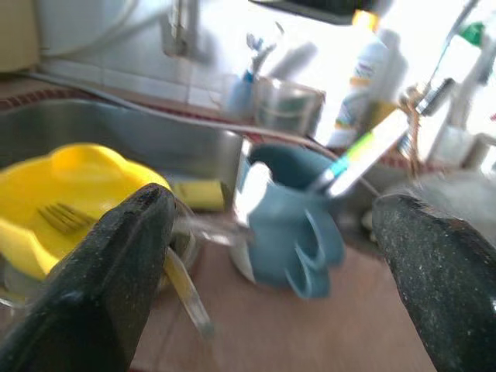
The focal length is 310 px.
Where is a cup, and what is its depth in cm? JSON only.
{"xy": [293, 248], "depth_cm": 20.9}
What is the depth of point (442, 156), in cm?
61.3
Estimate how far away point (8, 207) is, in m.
0.195
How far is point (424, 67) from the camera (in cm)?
59.9
